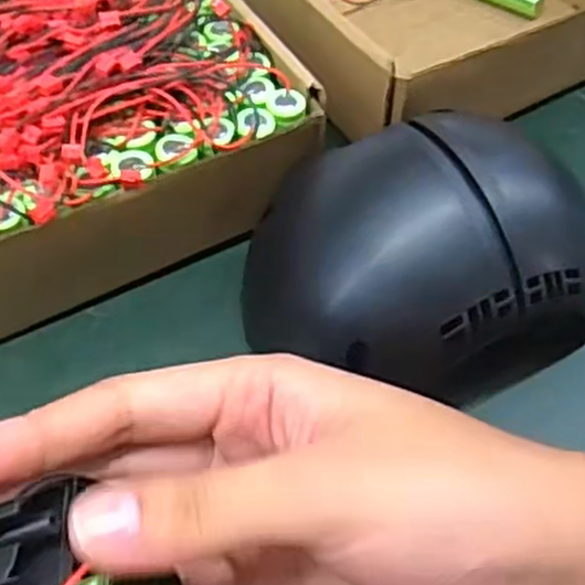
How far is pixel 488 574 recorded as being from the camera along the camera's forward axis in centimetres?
16.0

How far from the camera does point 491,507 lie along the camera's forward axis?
0.158m

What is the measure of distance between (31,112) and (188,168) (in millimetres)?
53

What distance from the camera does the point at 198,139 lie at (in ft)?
0.857

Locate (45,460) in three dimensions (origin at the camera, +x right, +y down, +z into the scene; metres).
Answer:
(-0.054, 0.037, 0.174)

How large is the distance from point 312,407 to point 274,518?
3.1 centimetres

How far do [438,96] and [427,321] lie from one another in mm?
106

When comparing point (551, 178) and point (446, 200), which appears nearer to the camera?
point (446, 200)

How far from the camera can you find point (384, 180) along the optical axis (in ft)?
0.811

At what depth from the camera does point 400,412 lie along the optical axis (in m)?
0.172

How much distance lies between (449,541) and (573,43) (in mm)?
243

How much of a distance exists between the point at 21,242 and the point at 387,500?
0.479 feet

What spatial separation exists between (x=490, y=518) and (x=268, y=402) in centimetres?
5.8

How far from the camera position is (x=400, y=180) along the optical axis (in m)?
0.245

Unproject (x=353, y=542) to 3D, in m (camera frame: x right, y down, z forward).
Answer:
(0.012, 0.050, 0.159)

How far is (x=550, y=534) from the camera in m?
0.161

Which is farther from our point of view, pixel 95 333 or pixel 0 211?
pixel 95 333

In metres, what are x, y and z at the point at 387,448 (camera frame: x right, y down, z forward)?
(0.020, 0.032, 0.162)

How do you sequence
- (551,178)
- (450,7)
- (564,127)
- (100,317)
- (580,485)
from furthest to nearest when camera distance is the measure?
(450,7), (564,127), (100,317), (551,178), (580,485)

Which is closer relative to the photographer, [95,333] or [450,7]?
[95,333]

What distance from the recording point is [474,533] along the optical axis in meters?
0.157

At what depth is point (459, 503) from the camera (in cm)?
15.8

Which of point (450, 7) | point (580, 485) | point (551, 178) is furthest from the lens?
point (450, 7)
